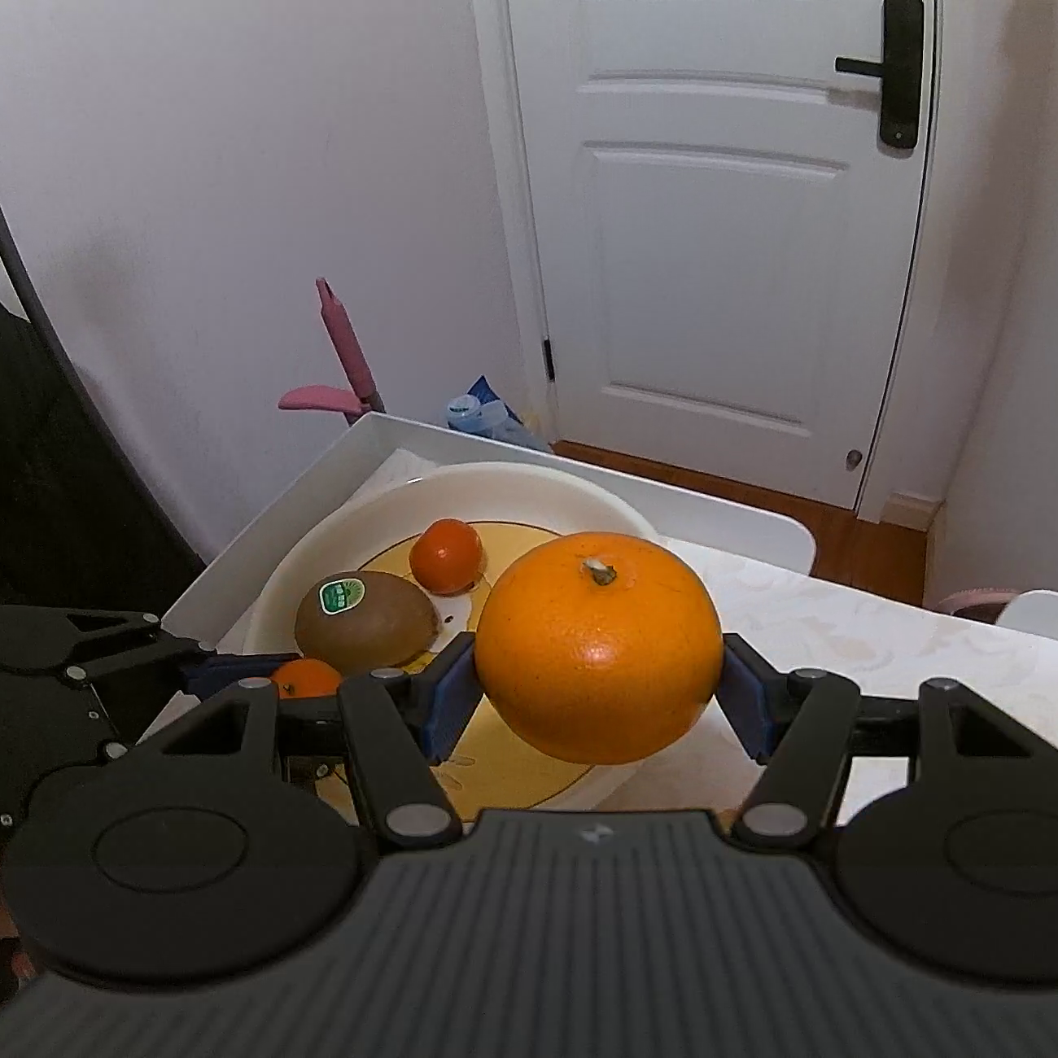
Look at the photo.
Question: Would the camera flash's light be stronger by the time it reached the orange at pixel (596, 648) than at the kiwi?
Answer: yes

Question: Loading items starting from the right side of the image, is the orange at pixel (596, 648) loaded before or after the kiwi?
Answer: before

Question: If someone said the orange at pixel (596, 648) is nearer the camera than the kiwi, would they be wrong or right?
Answer: right

Question: A robot computes the horizontal offset from the orange at pixel (596, 648) to the kiwi in image pixels, with x increasing rightward. Is that offset positive or negative?
Answer: negative

